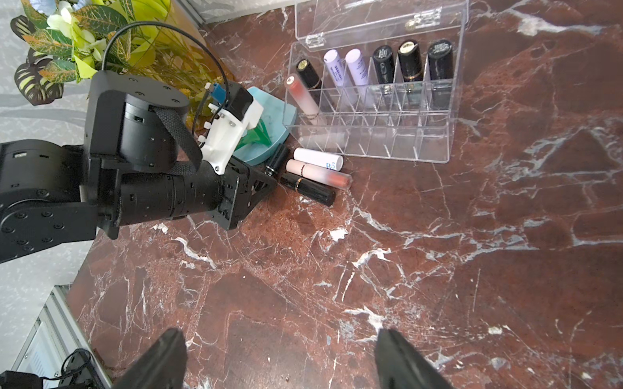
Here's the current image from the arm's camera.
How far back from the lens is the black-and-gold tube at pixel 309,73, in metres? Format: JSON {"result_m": 0.331}
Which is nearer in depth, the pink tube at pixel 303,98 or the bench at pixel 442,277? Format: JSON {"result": "bench"}
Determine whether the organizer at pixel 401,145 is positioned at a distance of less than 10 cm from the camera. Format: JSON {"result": false}
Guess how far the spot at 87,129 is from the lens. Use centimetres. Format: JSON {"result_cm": 18.8}
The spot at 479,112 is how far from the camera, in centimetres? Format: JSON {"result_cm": 30.8}
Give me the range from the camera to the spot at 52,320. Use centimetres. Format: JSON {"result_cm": 52.4}
